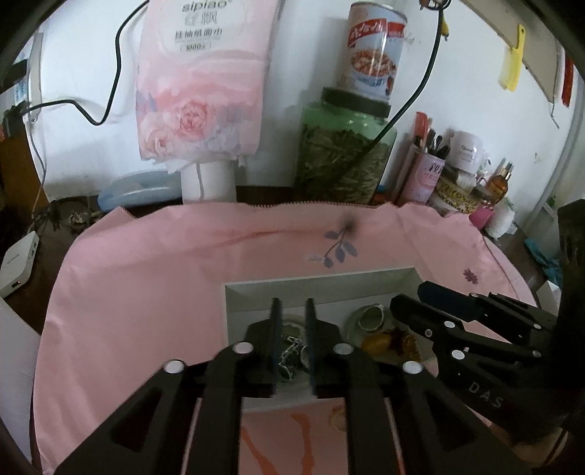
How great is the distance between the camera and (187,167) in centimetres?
21.8

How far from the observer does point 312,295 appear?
196 mm

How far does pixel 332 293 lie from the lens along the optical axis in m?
0.20

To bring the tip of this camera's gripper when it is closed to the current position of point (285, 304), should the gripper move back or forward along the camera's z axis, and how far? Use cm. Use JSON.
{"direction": "forward", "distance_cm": 6.4}

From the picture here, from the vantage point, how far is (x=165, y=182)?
286 mm

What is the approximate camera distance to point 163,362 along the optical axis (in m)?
0.15

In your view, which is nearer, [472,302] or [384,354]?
[472,302]

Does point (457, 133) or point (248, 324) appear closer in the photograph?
point (248, 324)

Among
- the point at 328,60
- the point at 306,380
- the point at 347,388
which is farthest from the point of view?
the point at 328,60

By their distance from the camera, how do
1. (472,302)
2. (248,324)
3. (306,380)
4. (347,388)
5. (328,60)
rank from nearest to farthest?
(347,388) < (472,302) < (306,380) < (248,324) < (328,60)

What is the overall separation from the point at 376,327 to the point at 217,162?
0.23 metres

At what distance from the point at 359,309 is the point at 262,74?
23.6 centimetres

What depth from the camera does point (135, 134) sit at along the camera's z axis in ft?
0.80

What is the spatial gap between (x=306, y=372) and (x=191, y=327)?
10.5cm

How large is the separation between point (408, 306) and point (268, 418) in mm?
131

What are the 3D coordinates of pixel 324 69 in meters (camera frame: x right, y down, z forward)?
(0.041, -0.235, 0.225)

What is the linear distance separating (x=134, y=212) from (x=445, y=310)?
382 millimetres

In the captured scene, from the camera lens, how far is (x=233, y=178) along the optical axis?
0.842 ft

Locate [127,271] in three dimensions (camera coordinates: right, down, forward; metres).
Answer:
(-0.181, 0.025, 0.195)

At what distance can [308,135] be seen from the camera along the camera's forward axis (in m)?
0.23

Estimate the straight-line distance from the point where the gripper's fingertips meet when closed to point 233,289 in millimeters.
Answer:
57

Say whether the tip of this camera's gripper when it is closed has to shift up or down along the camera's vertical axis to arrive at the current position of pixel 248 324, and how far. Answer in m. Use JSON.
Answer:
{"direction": "down", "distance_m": 0.031}

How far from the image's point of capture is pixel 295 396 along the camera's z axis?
0.480ft

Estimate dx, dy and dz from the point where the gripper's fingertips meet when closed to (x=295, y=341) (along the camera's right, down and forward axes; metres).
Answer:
(0.002, 0.036, 0.031)

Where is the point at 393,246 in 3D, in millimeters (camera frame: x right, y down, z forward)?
(136, -3, 286)

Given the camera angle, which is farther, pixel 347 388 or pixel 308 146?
pixel 308 146

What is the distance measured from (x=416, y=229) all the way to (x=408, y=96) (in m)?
0.21
